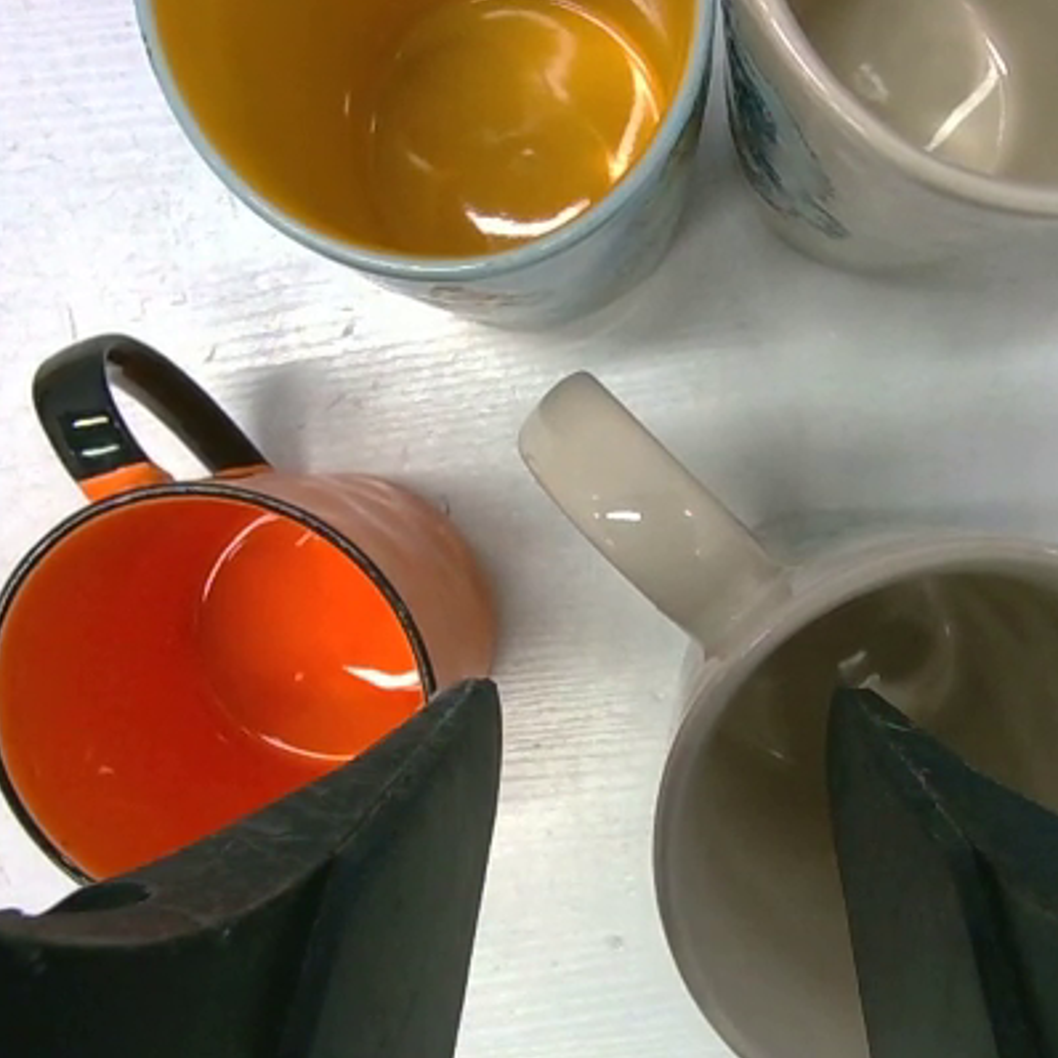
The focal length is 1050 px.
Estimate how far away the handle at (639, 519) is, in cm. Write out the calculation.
Real span: about 1.8 cm
Opposite edges: (603, 556), (687, 471)
Span in pixels = sqrt((687 - 603)^2 + (556 - 471)^2) = 120 px
Distance from the camera = focal length * real span / span in pixels = 1050 * 1.8 / 120 = 15.8 cm
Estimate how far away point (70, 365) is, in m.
0.200
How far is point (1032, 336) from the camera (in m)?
0.271
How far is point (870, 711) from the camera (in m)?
0.129
